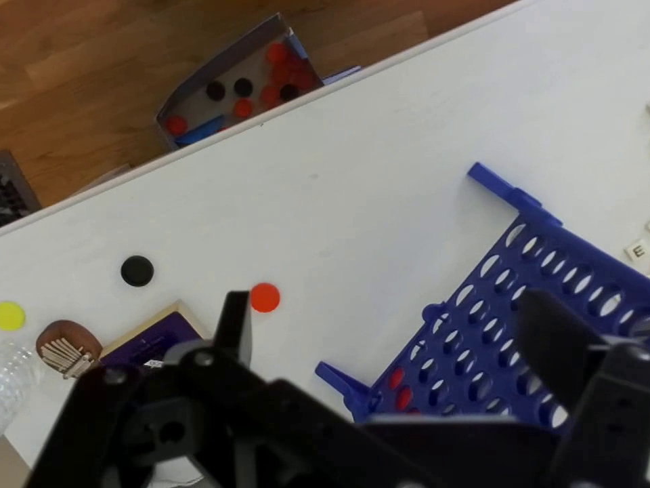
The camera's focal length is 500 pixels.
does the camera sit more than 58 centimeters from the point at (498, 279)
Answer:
no
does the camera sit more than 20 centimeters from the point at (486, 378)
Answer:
yes
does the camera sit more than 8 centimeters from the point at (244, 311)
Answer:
yes
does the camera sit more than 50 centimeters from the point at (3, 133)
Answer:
yes
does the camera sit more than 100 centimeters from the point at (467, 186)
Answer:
no
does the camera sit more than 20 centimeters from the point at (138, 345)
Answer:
yes
